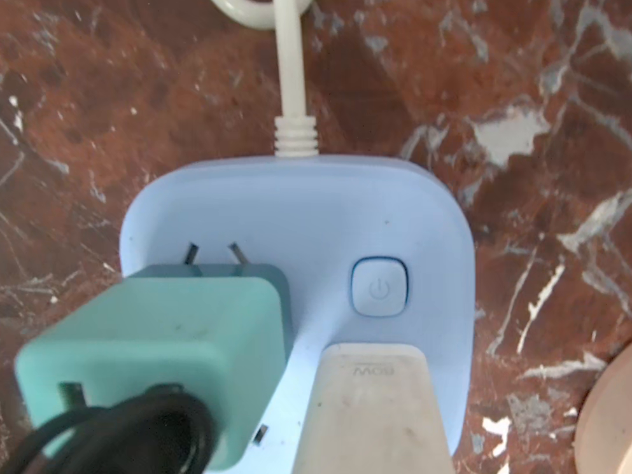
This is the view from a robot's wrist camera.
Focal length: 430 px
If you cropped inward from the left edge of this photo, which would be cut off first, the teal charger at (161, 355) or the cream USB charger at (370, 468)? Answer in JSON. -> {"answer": "the teal charger"}
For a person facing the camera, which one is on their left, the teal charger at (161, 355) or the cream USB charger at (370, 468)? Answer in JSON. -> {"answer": "the cream USB charger"}
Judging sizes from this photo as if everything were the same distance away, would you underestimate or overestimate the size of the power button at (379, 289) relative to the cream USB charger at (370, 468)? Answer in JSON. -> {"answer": "underestimate"}
